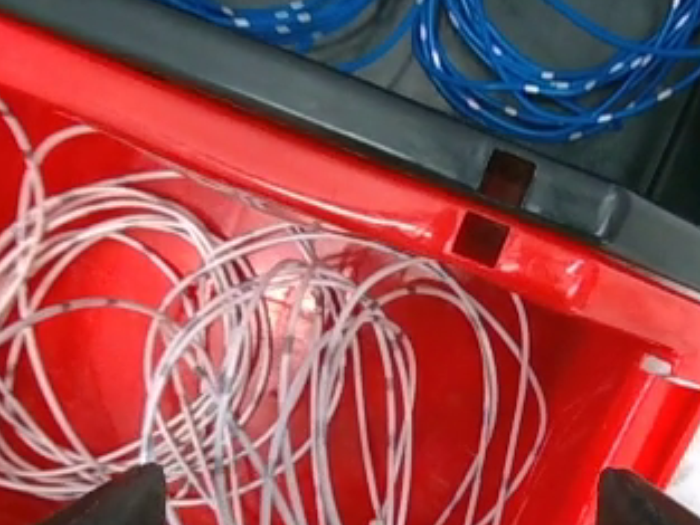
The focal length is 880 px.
[request] Camera-to-black bin at (591, 199) range? Use m. Just the number.
[reply] 0.129
[request] Depth estimate for the spot at pixel (63, 345), please. Use m. Just the number.
[reply] 0.220
[request] Does the spot at pixel (119, 110) appear closer to the camera than the spot at pixel (522, 313) in this picture?
[reply] yep
[request] Looking at this photo, what's the depth of the spot at pixel (318, 387)? Use m. Just the number.
[reply] 0.211
[request] Please determine how far apart the black bin at (591, 199) and the spot at pixel (168, 436) are. Use m. Just the number.
[reply] 0.128
[request] At what distance from the camera does the spot at pixel (164, 416) appear? Use m. Just the number.
[reply] 0.217
[request] Report the point-to-point distance between the spot at pixel (197, 354) and the spot at pixel (63, 345). Use m. Just the number.
[reply] 0.035
